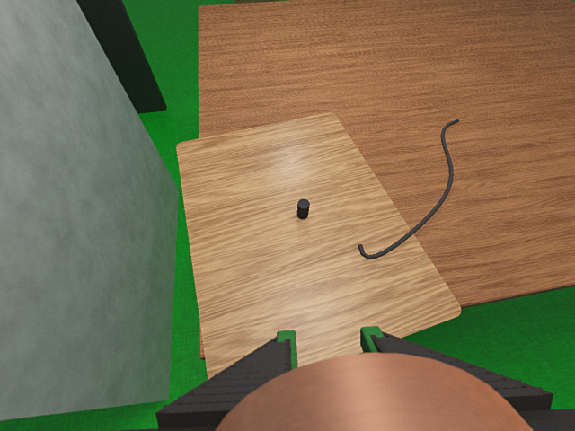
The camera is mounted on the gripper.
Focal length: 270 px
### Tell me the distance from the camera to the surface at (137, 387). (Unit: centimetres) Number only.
81.3

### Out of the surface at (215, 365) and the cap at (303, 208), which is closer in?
surface at (215, 365)

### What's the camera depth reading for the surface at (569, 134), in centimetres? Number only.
53.1

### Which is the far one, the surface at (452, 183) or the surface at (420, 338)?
surface at (420, 338)

